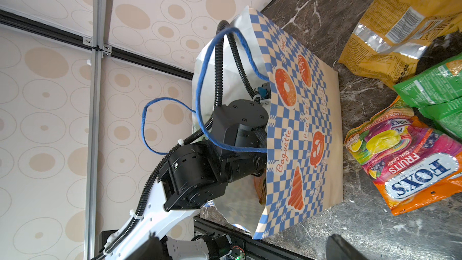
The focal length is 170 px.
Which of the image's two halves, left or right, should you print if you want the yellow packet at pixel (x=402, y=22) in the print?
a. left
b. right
b
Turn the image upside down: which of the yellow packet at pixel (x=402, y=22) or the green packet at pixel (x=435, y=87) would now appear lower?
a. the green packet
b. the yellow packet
b
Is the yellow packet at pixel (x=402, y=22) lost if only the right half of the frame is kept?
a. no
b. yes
a
